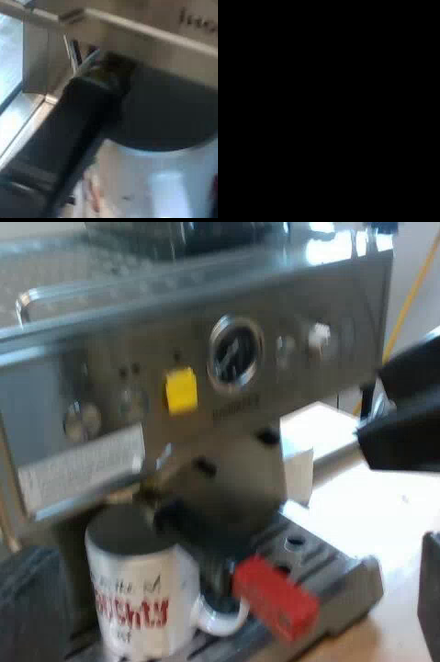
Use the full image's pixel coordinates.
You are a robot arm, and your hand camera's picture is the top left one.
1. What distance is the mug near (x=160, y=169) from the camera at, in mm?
303 mm
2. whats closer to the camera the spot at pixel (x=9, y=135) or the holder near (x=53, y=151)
the holder near (x=53, y=151)
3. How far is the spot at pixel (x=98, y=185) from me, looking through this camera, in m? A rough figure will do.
0.33 m
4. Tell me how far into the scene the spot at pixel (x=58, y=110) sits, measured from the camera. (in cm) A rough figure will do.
26 cm
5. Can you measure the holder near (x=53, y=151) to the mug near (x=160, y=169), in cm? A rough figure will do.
8 cm
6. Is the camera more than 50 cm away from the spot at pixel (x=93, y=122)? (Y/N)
N
